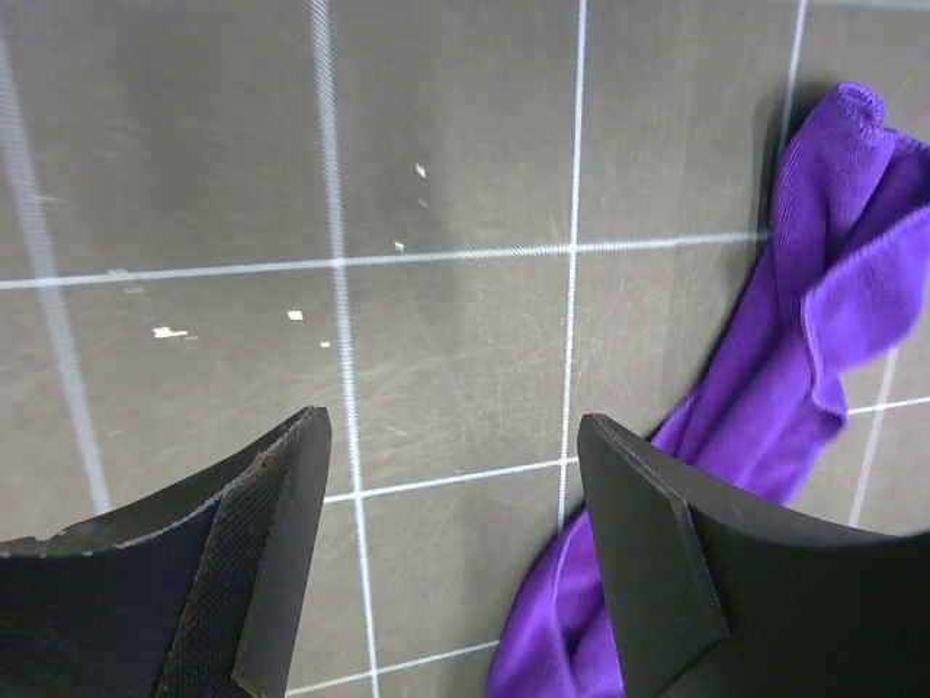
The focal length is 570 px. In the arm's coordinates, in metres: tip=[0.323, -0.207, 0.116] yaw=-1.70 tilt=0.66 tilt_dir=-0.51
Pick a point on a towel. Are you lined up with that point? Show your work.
Towel: pixel (831, 298)
Where the gripper would land if lowered straight down: (387, 331)
Error right in the picture ≈ 0.195 m
Error up in the picture ≈ 0.013 m
Picture right, in the arm's axes = (cos(yaw), sin(yaw)) = (cos(-1.70), sin(-1.70)) = (-0.129, -0.992)
Picture up, in the arm's axes = (-sin(yaw), cos(yaw)) = (0.992, -0.129)
Move = error right × picture right + error up × picture up = 0.195 × (-0.129, -0.992) + 0.013 × (0.992, -0.129) = (-0.012, -0.195) m
Goal = tip + move = (0.323, -0.207) + (-0.012, -0.195) = (0.311, -0.402) m
Length of the move = √((-0.012)² + (-0.195)²) = 0.195 m
Lined up (within 0.02 m)? 0.195 ≥ 0.02, so no
